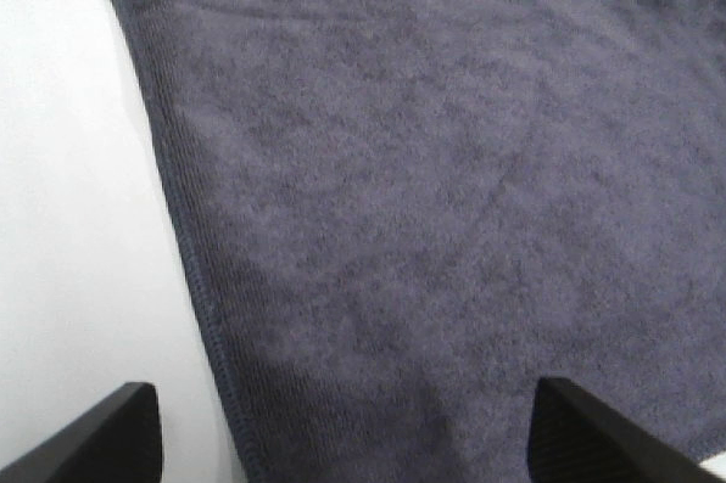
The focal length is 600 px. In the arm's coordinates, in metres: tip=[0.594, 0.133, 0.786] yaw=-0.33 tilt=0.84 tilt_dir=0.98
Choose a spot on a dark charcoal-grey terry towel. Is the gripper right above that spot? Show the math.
Dark charcoal-grey terry towel: pixel (440, 203)
Where the gripper would land: (286, 459)
Offset right in the image: about 0.056 m
Offset up in the image: about 0.096 m
Image right, in the arm's axes = (cos(yaw), sin(yaw)) = (cos(-0.33), sin(-0.33)) = (0.946, -0.324)
Image up, in the arm's axes = (-sin(yaw), cos(yaw)) = (0.324, 0.946)
Move = offset right * image right + offset up * image up = 0.056 * (0.946, -0.324) + 0.096 * (0.324, 0.946) = (0.084, 0.073) m
Target = tip + move = (0.594, 0.133) + (0.084, 0.073) = (0.678, 0.206) m
Distance to move = sqrt(0.084^2 + 0.073^2) = 0.111 m
Lined up (within 0.02 m)? 0.111 >= 0.02, so no
